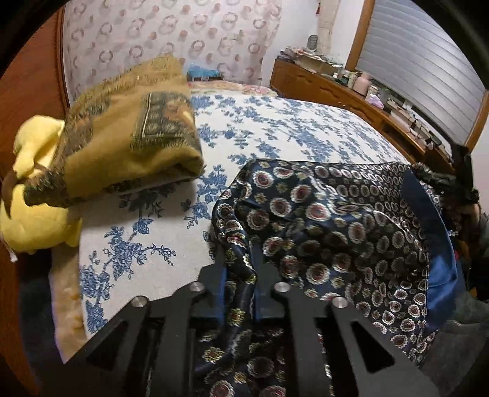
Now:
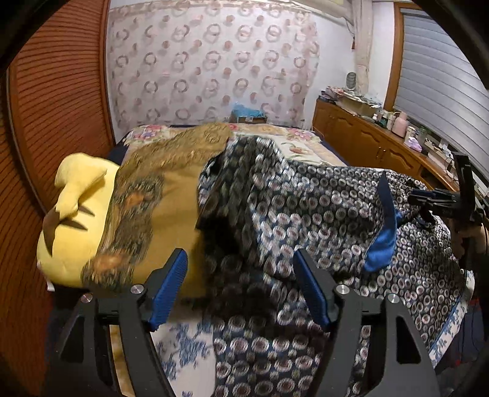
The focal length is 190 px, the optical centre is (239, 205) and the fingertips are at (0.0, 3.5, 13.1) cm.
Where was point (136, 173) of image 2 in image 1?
[85, 105]
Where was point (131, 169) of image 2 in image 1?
[81, 104]
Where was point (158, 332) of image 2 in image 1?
[92, 241]
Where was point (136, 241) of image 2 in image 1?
[78, 146]
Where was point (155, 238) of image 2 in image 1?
[96, 137]
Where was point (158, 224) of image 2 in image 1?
[99, 126]
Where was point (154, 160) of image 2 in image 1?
[102, 91]
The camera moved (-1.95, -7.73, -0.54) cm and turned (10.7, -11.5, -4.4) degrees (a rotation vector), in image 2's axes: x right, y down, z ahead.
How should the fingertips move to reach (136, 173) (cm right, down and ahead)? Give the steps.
Same point in image 1: (85, 105)
Lens distortion: too large to triangulate
Depth by eye ~ 25.2 cm
Right of the camera ~ -15.5 cm
Down from the camera ~ -4.9 cm
From the fingertips = (right, down, depth) - fingertips = (-15.5, -4.9, 25.2) - (0.0, 3.5, 13.1) = (-15.5, -8.4, 12.1) cm
Between the fingers? no
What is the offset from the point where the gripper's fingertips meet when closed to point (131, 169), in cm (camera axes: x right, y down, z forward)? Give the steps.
Same point in image 1: (81, 104)
Lens distortion: too large to triangulate
Depth by eye ~ 26.5 cm
Right of the camera ~ -17.4 cm
Down from the camera ~ -5.7 cm
From the fingertips = (right, down, depth) - fingertips = (-17.4, -5.7, 26.5) - (0.0, 3.5, 13.1) = (-17.4, -9.2, 13.4) cm
Between the fingers? no
